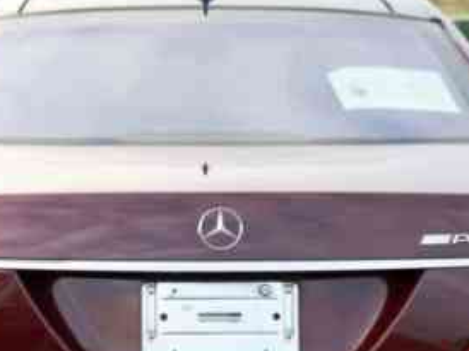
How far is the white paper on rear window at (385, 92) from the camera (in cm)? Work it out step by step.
Opposite edges: (330, 86), (452, 91)
Actual size: about 30.4 cm
Apparent size = sqrt((452 - 330)^2 + (91 - 86)^2) = 122 px
Focal length: about 1640 px
Distance from the camera = focal length * actual size / apparent size = 1640 * 30.4 / 122 = 408.7 cm
